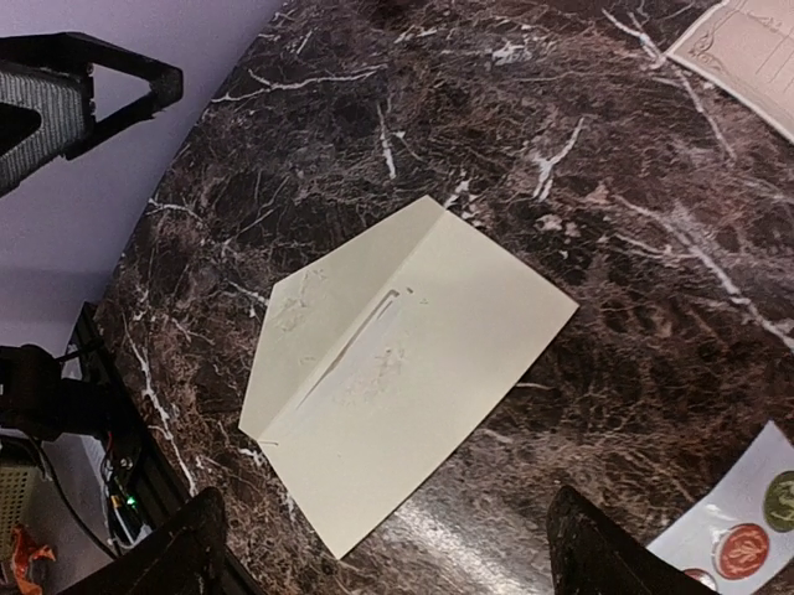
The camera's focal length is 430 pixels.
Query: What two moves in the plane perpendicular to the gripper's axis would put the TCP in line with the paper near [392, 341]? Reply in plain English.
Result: The sideways and vertical offset from the gripper's axis to the paper near [392, 341] is 4 mm right and 53 mm down.
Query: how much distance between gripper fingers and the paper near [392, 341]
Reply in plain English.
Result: Distance from the claw tips to the paper near [392, 341] is estimated at 178 mm.
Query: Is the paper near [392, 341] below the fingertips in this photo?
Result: No.
